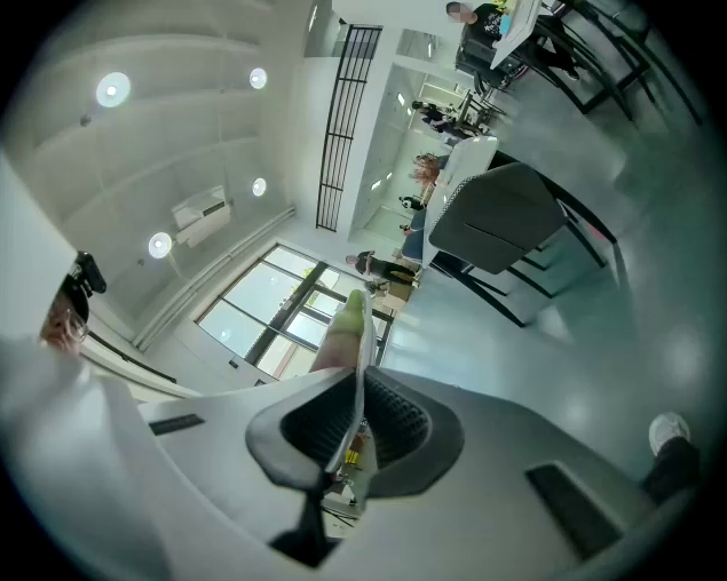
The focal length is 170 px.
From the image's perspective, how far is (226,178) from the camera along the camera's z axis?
11.966ft

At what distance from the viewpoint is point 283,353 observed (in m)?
3.588

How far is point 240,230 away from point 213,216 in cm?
139.5

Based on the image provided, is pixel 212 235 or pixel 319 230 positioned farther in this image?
pixel 319 230

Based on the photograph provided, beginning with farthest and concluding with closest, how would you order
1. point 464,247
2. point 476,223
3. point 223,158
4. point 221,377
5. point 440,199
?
1. point 223,158
2. point 221,377
3. point 440,199
4. point 464,247
5. point 476,223

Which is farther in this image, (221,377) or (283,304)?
(283,304)

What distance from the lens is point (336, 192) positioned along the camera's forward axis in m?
4.976

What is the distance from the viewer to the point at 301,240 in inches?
216.38

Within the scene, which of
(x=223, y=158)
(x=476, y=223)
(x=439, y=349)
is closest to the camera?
(x=476, y=223)

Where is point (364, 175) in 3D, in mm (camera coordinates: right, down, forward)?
(39, -3349, 4460)

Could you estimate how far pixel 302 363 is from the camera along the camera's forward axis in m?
3.602

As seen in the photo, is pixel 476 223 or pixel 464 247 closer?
pixel 476 223

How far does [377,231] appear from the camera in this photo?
6576mm

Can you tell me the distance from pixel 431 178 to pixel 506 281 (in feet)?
3.194

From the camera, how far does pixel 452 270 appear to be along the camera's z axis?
799 millimetres

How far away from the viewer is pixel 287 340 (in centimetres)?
380.3

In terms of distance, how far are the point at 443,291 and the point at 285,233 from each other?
17.411 ft

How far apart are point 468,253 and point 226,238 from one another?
6.059 meters

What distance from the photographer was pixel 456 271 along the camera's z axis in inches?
31.47

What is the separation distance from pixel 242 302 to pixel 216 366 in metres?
1.757

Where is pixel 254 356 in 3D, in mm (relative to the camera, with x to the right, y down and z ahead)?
(-2392, 1467, 3318)

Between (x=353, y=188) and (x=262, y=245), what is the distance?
331.2 centimetres

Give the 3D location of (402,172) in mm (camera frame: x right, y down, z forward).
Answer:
(1776, -5358, 6790)
